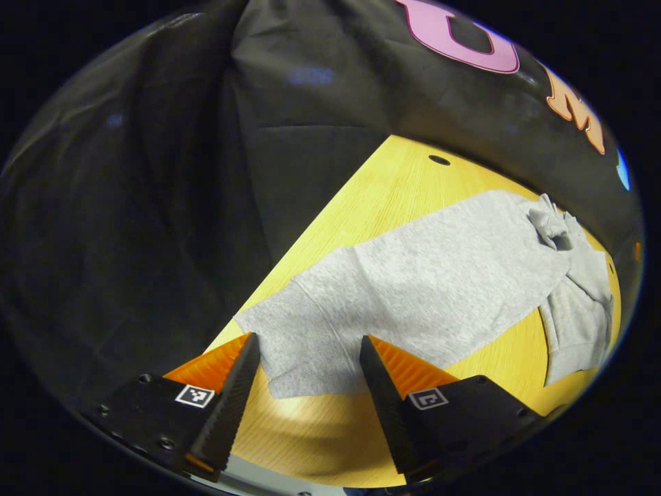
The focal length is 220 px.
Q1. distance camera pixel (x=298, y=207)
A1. 71.5 centimetres from the camera.

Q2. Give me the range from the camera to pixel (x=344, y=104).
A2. Depth: 46.1 centimetres.

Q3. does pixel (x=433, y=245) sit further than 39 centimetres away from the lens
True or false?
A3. False.

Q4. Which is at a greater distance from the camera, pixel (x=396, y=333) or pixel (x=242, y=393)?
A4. That would be pixel (x=396, y=333).

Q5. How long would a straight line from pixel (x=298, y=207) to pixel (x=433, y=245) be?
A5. About 55.2 centimetres apart.

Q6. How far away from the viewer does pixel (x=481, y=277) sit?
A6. Roughly 19.8 centimetres.

